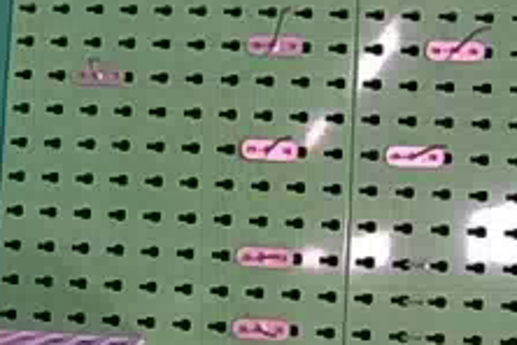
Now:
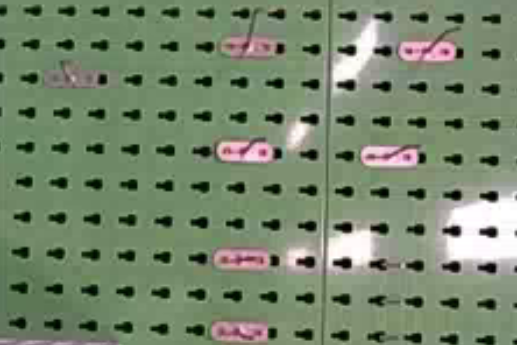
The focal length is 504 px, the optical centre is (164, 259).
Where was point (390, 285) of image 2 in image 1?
[412, 285]
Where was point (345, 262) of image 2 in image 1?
[368, 261]
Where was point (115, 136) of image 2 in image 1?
[140, 133]
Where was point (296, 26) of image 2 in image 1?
[324, 25]
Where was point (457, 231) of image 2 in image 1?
[482, 233]
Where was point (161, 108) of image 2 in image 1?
[187, 106]
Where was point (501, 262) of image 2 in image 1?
out of view
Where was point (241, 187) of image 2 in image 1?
[264, 185]
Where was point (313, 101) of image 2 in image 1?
[338, 100]
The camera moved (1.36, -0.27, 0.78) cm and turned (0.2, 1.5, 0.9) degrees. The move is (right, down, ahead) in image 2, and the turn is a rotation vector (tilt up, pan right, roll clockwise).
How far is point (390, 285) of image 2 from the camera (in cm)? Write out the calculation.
In image 1: (412, 285)
Lens distortion: small
Without the rotation = (412, 285) rotated by (-0.2, -1.5, -0.9) degrees = (396, 283)
Disparity in x = 396 - 390 = 6 px, too small to triangulate
Depth ≈ 69.1 cm
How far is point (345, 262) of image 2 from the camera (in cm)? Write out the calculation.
In image 1: (368, 261)
Lens distortion: small
Without the rotation = (368, 261) rotated by (-0.2, -1.5, -0.9) degrees = (353, 260)
Disparity in x = 353 - 345 = 8 px, too small to triangulate
Depth ≈ 70.6 cm
